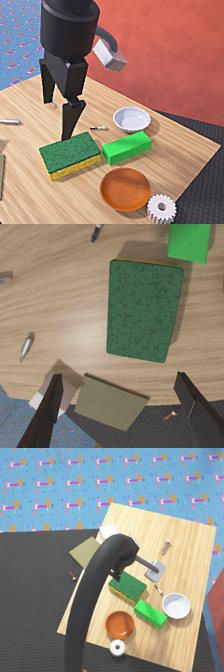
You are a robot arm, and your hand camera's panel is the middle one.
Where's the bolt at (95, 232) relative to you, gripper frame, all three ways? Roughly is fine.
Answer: left: 2 centimeters, up: 11 centimeters and forward: 10 centimeters
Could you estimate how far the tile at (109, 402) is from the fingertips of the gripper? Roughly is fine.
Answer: 19 centimeters
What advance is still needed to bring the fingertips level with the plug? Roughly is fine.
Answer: 15 centimeters
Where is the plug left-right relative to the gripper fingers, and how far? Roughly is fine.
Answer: left: 13 centimeters
